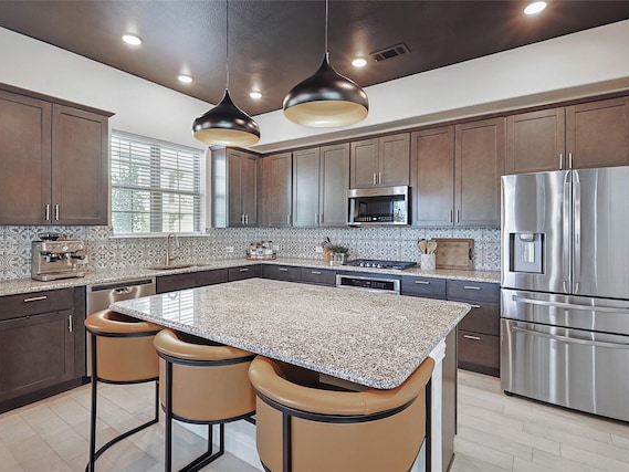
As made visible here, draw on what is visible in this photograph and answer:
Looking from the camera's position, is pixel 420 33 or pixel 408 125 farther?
pixel 408 125

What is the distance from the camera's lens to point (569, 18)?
279 cm

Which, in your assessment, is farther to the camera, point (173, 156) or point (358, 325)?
point (173, 156)

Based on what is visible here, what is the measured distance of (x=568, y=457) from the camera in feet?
6.89

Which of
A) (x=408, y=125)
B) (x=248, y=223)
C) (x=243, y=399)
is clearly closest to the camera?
(x=243, y=399)

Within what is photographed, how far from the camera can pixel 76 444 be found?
86.4 inches

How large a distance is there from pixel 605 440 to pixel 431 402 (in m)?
1.71

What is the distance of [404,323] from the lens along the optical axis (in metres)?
1.67

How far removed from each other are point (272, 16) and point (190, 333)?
8.20 ft

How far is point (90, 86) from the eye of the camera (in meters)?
3.54

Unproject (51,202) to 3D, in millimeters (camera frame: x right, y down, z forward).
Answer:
(-2300, -289, 3025)

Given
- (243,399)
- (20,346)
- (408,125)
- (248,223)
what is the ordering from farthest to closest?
(248,223)
(408,125)
(20,346)
(243,399)

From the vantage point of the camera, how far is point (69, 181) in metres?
3.16

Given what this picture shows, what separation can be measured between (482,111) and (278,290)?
9.43 ft

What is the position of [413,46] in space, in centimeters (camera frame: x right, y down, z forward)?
(94, -178, 325)

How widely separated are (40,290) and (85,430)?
1136 mm

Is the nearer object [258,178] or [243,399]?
[243,399]

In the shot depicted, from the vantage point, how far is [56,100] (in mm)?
3033

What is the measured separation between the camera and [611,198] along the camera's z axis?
2.47 metres

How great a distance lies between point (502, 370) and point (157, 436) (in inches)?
106

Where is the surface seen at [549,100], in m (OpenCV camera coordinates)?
(2.25, -1.30, 3.29)

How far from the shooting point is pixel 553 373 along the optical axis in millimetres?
2675

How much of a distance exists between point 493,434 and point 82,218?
382cm
